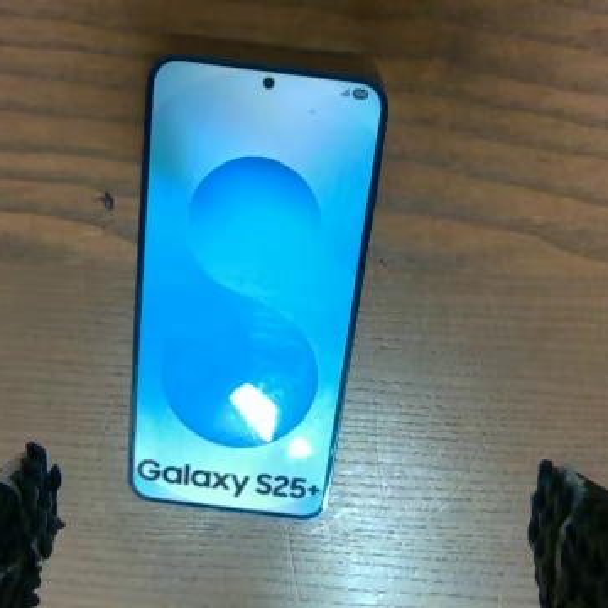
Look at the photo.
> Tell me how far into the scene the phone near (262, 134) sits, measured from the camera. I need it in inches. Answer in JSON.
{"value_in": 6.8}
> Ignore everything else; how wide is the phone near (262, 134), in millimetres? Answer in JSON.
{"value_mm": 74}
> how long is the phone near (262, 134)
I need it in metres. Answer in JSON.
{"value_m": 0.155}
